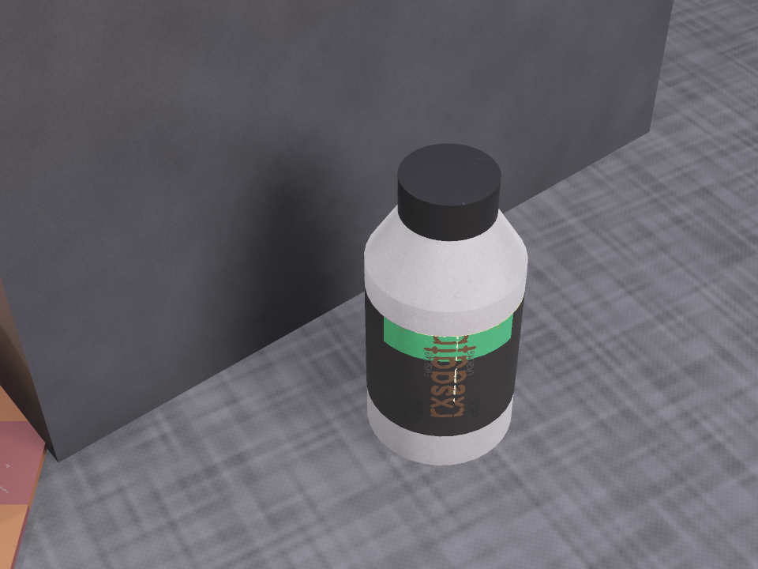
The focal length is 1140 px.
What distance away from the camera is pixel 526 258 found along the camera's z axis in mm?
348

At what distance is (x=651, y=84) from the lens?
0.500 meters

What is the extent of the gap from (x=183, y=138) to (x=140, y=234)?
0.033m

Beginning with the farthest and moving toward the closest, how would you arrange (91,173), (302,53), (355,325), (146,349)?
(355,325)
(146,349)
(302,53)
(91,173)

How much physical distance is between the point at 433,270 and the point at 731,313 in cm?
15.7

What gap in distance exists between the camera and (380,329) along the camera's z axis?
13.79 inches

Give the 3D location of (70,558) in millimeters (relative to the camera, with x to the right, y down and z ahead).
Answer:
(-96, 85, 354)

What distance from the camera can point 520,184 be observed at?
0.475 meters

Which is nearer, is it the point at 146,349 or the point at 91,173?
the point at 91,173

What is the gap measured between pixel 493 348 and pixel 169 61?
0.421 ft

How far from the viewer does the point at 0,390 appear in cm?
40.2

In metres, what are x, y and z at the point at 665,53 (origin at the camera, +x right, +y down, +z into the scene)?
(0.144, -0.116, 0.572)

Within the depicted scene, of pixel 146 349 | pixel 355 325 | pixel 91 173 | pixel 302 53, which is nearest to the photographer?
pixel 91 173

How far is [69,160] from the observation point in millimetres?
319

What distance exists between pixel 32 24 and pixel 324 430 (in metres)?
0.169

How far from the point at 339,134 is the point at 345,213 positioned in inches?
1.38

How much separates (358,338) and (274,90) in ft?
0.357

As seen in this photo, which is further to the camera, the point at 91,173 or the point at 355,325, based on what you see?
the point at 355,325

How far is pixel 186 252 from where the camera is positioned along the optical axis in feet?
1.209

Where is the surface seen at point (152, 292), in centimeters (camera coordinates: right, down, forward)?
(-7.3, 0.3, 36.8)

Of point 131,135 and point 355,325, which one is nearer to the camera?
point 131,135

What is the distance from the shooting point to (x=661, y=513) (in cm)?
36.5

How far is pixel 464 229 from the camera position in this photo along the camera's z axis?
325mm
